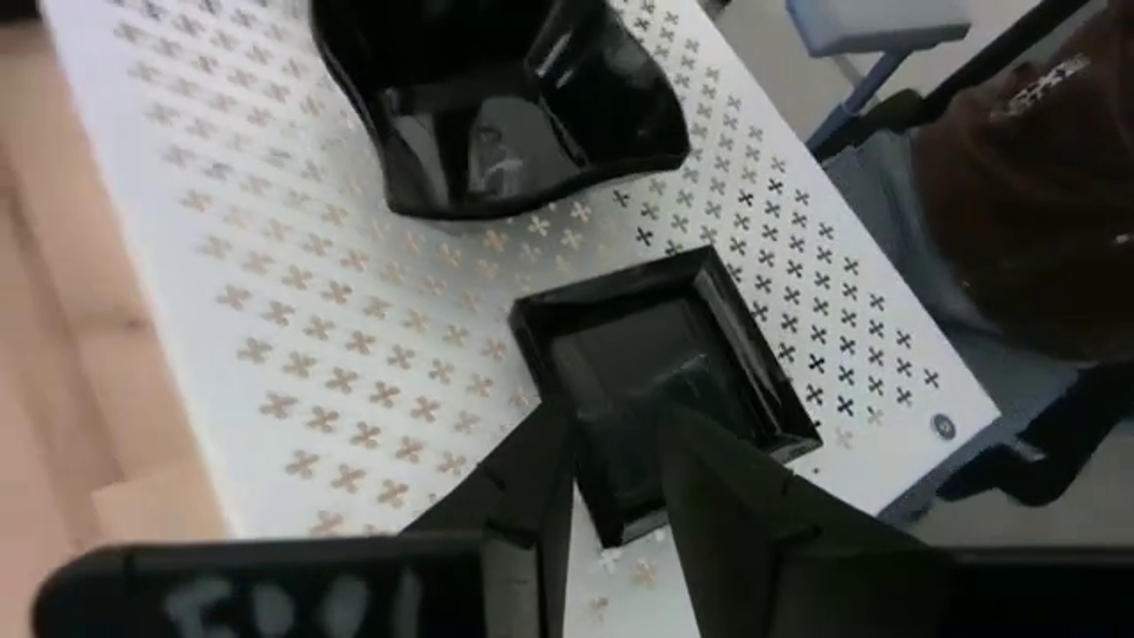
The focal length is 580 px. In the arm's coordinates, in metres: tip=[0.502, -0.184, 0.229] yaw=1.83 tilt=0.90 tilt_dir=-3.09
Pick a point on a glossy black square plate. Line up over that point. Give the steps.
Glossy black square plate: at (670, 376)
Spot straight below the gripper: (580, 472)
Gap right in the picture ≈ 0.026 m
Gap up in the picture ≈ 0.028 m
Picture right, in the arm's axes = (cos(yaw), sin(yaw)) = (cos(1.83), sin(1.83)) = (-0.256, 0.967)
Picture up, in the arm's axes = (-sin(yaw), cos(yaw)) = (-0.967, -0.256)
Move = gap right × picture right + gap up × picture up = 0.026 × (-0.256, 0.967) + 0.028 × (-0.967, -0.256) = (-0.034, 0.018) m
Target = tip + move = (0.502, -0.184) + (-0.034, 0.018) = (0.468, -0.166) m
Length of the move = √((-0.034)² + 0.018²) = 0.038 m
Lined up already (within 0.02 m)? 0.038 ≥ 0.02, so no
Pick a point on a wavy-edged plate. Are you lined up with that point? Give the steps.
Wavy-edged plate: at (497, 98)
Spot straight below the gripper: (580, 472)
Gap right in the picture ≈ -0.028 m
Gap up in the picture ≈ 0.125 m
Picture right, in the arm's axes = (cos(yaw), sin(yaw)) = (cos(1.83), sin(1.83)) = (-0.256, 0.967)
Picture up, in the arm's axes = (-sin(yaw), cos(yaw)) = (-0.967, -0.256)
Move = gap right × picture right + gap up × picture up = -0.028 × (-0.256, 0.967) + 0.125 × (-0.967, -0.256) = (-0.114, -0.059) m
Target = tip + move = (0.502, -0.184) + (-0.114, -0.059) = (0.388, -0.243) m
Length of the move = √((-0.114)² + (-0.059)²) = 0.128 m
Lined up (within 0.02 m)? 0.128 ≥ 0.02, so no
